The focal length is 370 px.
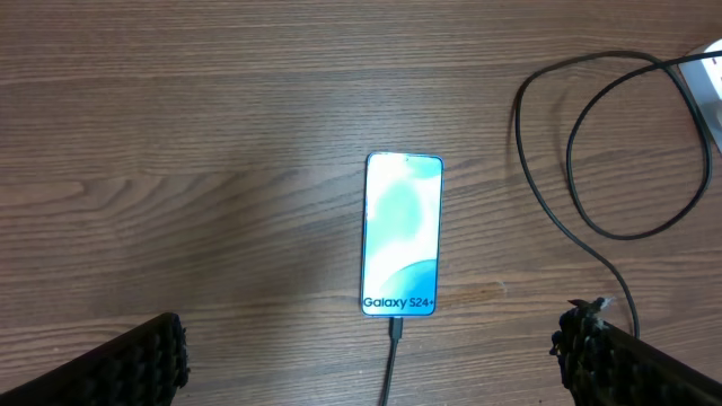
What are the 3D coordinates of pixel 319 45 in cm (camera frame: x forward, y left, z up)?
(34.5, 4.0, 14.9)

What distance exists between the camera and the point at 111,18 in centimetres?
31.7

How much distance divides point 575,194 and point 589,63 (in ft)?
0.46

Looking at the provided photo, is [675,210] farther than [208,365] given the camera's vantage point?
Yes

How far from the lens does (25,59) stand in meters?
0.31

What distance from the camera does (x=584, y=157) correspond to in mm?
392

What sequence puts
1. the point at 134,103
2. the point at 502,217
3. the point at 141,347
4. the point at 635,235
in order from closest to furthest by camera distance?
the point at 141,347 → the point at 134,103 → the point at 502,217 → the point at 635,235

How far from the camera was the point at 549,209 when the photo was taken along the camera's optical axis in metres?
0.39

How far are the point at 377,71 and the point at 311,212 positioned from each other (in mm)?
150

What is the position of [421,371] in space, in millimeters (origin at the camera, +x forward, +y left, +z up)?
(372, -60, -171)

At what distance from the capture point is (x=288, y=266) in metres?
0.35

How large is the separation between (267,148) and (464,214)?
20.4 cm

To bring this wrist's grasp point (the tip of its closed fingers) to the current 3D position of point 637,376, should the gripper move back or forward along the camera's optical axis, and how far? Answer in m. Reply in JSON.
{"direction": "back", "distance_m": 0.027}

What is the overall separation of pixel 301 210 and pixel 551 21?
32.4 centimetres

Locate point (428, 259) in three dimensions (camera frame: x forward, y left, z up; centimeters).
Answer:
(36.0, -6.5, -5.5)

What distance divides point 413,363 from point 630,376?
1.073 ft

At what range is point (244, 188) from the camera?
0.34 meters

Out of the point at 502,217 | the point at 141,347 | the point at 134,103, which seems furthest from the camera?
the point at 502,217

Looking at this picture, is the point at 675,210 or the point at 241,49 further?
the point at 675,210

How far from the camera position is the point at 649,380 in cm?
6.6

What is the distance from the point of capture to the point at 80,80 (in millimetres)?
315

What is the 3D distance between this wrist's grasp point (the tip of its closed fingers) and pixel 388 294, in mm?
267

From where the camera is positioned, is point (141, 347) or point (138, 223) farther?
point (138, 223)

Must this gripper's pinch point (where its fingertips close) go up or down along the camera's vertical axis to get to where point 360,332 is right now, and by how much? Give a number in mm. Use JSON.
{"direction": "down", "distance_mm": 93}

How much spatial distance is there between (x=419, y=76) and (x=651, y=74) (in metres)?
0.27

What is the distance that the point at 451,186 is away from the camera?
1.213 feet

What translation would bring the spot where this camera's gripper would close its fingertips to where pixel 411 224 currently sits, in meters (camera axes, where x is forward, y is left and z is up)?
(0.261, -0.049, 0.013)
